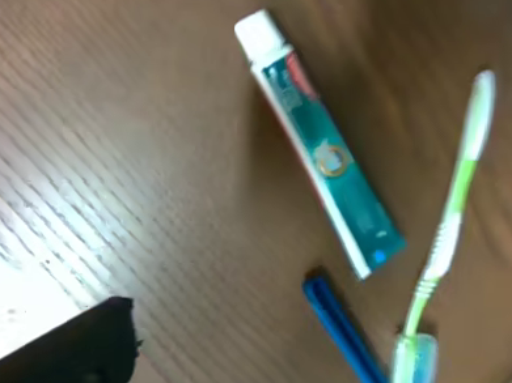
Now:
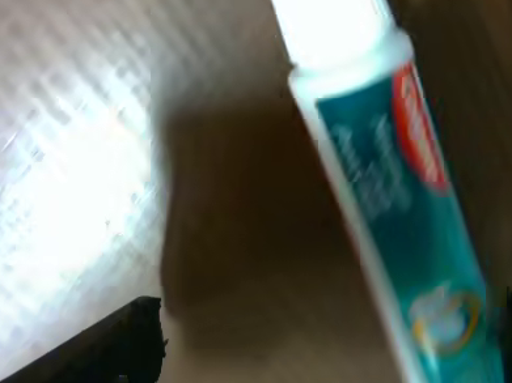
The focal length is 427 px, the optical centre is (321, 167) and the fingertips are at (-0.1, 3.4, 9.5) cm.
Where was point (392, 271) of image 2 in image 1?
[300, 134]
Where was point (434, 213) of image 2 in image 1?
[312, 107]
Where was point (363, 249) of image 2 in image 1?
[286, 125]
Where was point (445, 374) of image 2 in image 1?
[337, 189]
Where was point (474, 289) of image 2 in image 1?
[340, 146]
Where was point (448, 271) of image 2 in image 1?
[325, 133]
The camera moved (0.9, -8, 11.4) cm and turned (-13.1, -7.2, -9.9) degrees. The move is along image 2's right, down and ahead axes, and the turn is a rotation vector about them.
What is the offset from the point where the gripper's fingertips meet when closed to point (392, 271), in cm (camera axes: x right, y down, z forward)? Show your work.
Same point in image 1: (300, 134)
Lens distortion: small
Corrected for the turn = (300, 134) rotated by (13.1, 7.2, 9.9) degrees = (369, 34)
Shift in y = 34 - 271 = -237 px
Pixels from centre = 34 - 167 = -133 px
Depth = (focal length * move down - pixels from centre * move ahead) / shift = (427 * (-8) - (-133) * 11.4) / (-237) = (-3416 - (-1516.2)) / (-237) = -1899.8 / (-237) = 8.0 cm
Right of the camera = (x - centre x) * depth / focal length = (392 - 321) * 8.0 / 427 = 1.3 cm
Down from the camera = (y - centre y) * depth / focal length = (271 - 167) * 8.0 / 427 = 1.9 cm
Offset = (right, down, depth) - fingertips = (1.3, 1.9, 8.0) - (-0.1, 3.4, 9.5) = (1.4, -1.5, -1.5) cm
Between the fingers? no
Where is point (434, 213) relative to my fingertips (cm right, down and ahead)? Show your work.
Same point in image 1: (312, 107)
Lens distortion: small
Corrected for the turn = (312, 107) rotated by (13.1, 7.2, 9.9) degrees = (387, 6)
Shift in y = 6 - 213 = -207 px
Pixels from centre = 6 - 167 = -161 px
Depth = (focal length * move down - pixels from centre * move ahead) / shift = (427 * (-8) - (-161) * 11.4) / (-207) = (-3416 - (-1835.4)) / (-207) = -1580.6 / (-207) = 7.6 cm
Right of the camera = (x - centre x) * depth / focal length = (434 - 321) * 7.6 / 427 = 2.0 cm
Down from the camera = (y - centre y) * depth / focal length = (213 - 167) * 7.6 / 427 = 0.8 cm
Offset = (right, down, depth) - fingertips = (2.0, 0.8, 7.6) - (-0.1, 3.4, 9.5) = (2.1, -2.6, -1.9) cm
Between the fingers? no
